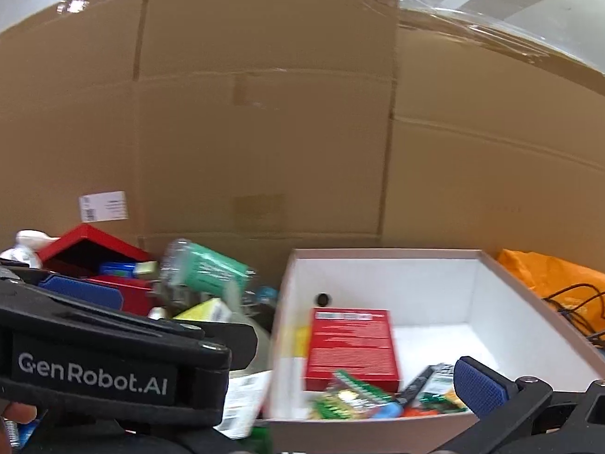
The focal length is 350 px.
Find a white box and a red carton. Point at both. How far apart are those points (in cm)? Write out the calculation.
White box: at (453, 304), depth ≈ 49.4 cm
Red carton: at (352, 340), depth ≈ 39.7 cm
Gap across the image ≈ 15.5 cm
Depth gap = 49.4 - 39.7 = 9.7 cm
Total distance = √(gap across the image² + depth gap²) = √(15.5² + 9.7²) = 18.3 cm
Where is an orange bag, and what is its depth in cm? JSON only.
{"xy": [546, 275], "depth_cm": 48.8}
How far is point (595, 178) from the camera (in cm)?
46.0
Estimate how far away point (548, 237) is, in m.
0.49
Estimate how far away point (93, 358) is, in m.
0.06
